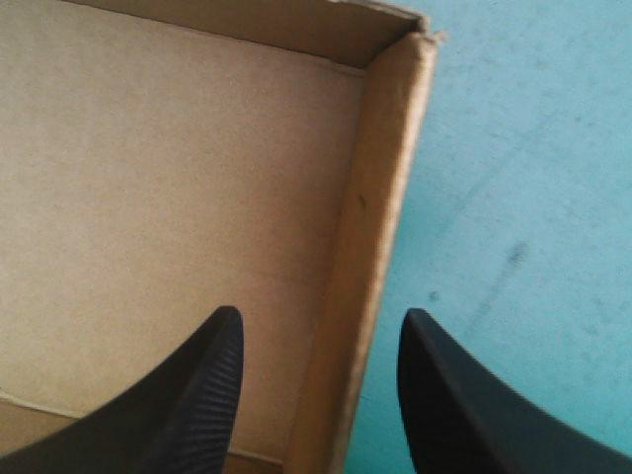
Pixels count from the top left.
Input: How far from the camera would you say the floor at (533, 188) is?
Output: 19.6 cm from the camera.
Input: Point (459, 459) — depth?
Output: Close to 7.7 cm.
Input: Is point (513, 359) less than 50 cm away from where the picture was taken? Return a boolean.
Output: True
